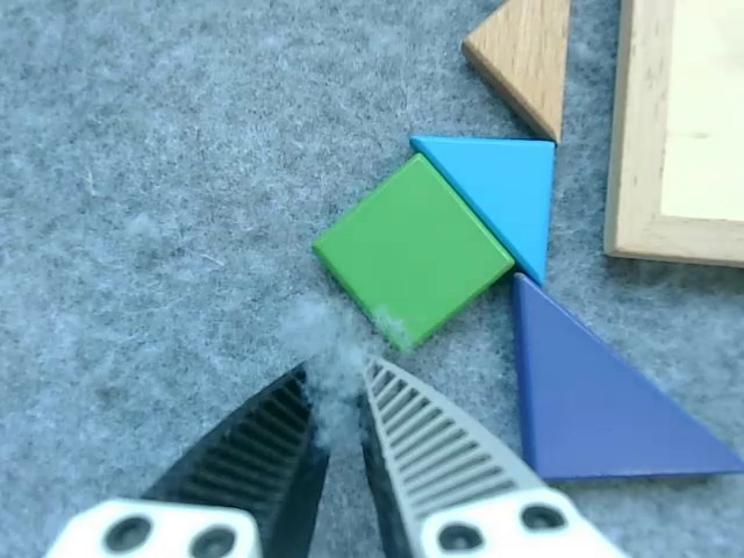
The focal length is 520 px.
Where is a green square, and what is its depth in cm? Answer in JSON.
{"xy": [412, 252], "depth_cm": 12.1}
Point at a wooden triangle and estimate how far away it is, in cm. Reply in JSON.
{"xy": [517, 47], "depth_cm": 12.2}
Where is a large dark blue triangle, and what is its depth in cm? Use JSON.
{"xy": [595, 419], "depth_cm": 11.5}
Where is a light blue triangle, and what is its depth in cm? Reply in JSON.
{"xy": [502, 177], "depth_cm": 12.1}
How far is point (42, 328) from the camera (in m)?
0.14
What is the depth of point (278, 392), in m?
0.11
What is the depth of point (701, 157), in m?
0.12
